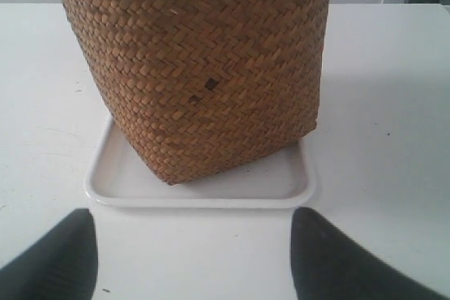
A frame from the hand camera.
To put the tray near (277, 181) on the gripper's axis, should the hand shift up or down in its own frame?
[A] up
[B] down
B
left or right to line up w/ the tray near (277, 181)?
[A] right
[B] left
A
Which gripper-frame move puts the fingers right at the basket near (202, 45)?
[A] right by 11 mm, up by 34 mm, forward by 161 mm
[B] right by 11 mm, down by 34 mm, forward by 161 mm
A
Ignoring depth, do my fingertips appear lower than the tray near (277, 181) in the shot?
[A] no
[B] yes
B
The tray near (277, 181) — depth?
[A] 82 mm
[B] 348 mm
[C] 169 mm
B
